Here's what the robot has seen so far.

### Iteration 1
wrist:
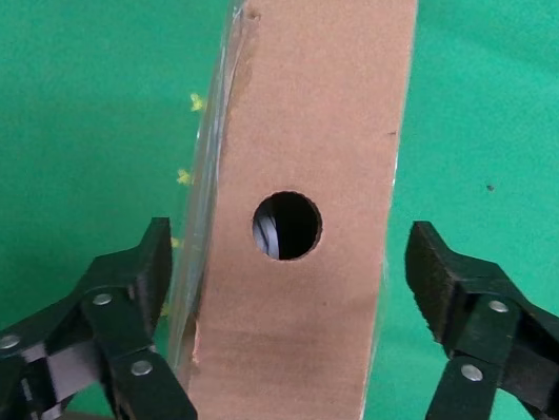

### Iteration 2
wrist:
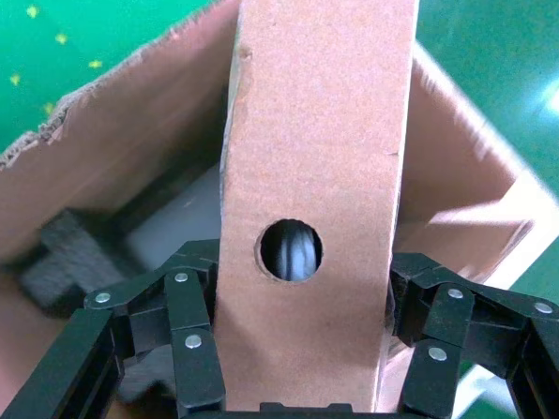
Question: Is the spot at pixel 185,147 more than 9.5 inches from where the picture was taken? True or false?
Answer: True

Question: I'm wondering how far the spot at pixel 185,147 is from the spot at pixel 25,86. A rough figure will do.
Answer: Estimated: 8 inches.

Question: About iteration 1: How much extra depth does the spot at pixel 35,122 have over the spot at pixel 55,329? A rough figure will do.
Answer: Just about 10 inches.

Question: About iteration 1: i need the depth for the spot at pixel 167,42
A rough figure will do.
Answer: Close to 15 inches.

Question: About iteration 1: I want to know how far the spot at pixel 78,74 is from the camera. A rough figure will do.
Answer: I'd estimate 14 inches.

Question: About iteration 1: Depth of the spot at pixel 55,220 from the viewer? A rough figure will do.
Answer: Roughly 14 inches from the viewpoint.

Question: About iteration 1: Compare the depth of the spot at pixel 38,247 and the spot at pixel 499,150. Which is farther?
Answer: The spot at pixel 499,150 is deeper.

